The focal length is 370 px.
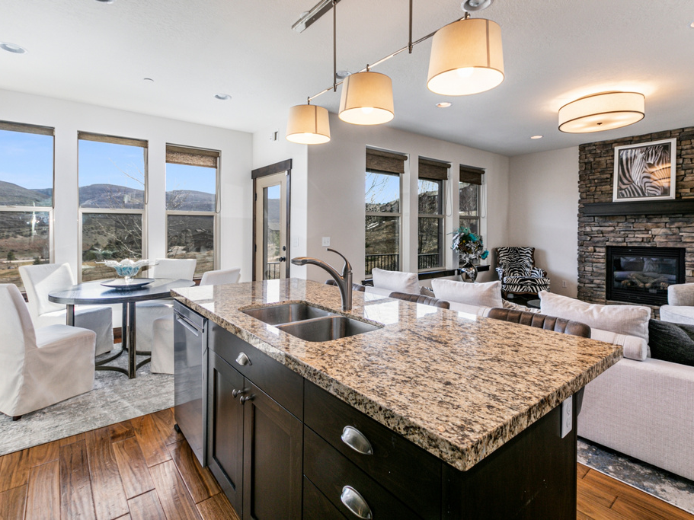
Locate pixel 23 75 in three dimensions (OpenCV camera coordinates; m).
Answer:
(-2.93, -1.67, 3.33)

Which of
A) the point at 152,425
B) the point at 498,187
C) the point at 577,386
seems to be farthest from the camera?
the point at 498,187

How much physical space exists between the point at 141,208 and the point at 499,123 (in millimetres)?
4694

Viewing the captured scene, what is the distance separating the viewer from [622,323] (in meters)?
1.97

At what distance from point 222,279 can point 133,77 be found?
2.01 meters

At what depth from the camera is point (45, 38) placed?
2.67 m

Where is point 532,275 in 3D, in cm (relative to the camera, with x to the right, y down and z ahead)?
(314, 27, 628)

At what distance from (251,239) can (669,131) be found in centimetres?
610

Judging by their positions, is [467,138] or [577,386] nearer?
[577,386]

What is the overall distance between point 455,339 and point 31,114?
481cm

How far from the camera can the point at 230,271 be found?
135 inches

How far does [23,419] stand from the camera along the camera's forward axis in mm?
2404

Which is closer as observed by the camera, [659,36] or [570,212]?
[659,36]

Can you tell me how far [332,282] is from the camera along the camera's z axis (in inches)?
116

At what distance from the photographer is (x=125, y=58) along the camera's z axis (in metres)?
2.97

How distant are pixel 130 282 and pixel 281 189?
2102mm

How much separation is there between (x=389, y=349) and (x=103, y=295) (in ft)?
8.70

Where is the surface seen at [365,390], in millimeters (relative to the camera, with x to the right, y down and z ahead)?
(40, 293, 824)

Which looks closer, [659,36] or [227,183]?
[659,36]

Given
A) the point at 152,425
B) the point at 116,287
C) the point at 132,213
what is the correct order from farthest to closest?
the point at 132,213, the point at 116,287, the point at 152,425

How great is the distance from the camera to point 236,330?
4.57 feet

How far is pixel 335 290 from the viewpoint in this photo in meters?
2.33

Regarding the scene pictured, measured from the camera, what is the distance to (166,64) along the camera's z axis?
3090 millimetres
